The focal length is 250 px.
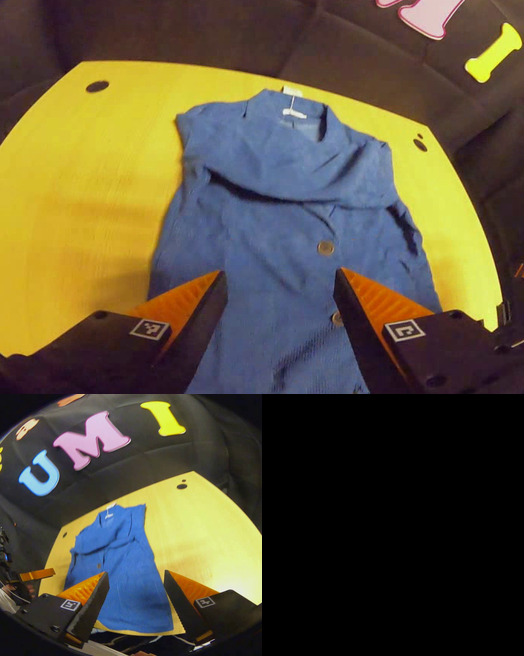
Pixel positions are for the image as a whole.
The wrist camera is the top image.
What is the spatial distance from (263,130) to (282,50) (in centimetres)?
29.0

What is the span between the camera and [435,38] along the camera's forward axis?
0.363 m

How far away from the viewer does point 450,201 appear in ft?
1.564

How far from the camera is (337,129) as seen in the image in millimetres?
477

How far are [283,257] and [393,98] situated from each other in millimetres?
633

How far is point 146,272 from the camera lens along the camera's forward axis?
255 millimetres

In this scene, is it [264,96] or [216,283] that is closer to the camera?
[216,283]

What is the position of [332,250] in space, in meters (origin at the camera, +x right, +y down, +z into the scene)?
(0.092, 0.080, 0.309)

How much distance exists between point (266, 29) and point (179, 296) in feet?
1.979

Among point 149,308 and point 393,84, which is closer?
point 149,308

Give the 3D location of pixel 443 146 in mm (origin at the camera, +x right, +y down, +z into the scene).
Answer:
(726, -229, 773)

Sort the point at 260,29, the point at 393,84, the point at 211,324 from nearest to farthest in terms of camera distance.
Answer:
the point at 211,324 → the point at 260,29 → the point at 393,84

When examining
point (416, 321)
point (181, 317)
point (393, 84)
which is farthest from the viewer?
point (393, 84)

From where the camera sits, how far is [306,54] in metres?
0.508

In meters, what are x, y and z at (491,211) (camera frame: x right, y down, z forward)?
(0.905, 0.076, 0.653)

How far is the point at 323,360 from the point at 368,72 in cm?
70.1

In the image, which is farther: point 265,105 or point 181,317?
point 265,105

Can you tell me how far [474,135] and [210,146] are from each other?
985 millimetres

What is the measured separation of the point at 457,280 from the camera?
13.34 inches

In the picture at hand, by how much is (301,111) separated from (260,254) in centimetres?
37.0

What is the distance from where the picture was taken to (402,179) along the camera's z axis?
469mm

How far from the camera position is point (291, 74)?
0.578m

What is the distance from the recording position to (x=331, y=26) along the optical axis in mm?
421
